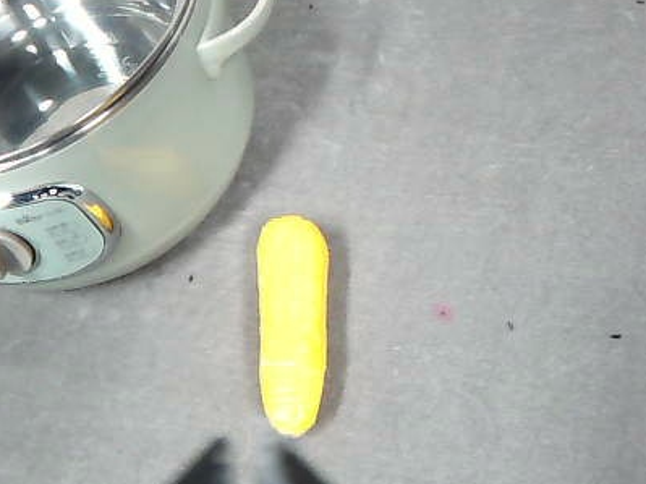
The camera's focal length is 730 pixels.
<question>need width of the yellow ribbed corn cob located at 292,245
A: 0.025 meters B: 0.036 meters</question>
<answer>B</answer>
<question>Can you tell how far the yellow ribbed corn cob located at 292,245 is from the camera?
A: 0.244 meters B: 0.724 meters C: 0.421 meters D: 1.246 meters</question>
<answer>C</answer>
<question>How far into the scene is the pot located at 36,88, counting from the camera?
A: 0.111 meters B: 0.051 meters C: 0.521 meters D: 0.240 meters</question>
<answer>C</answer>
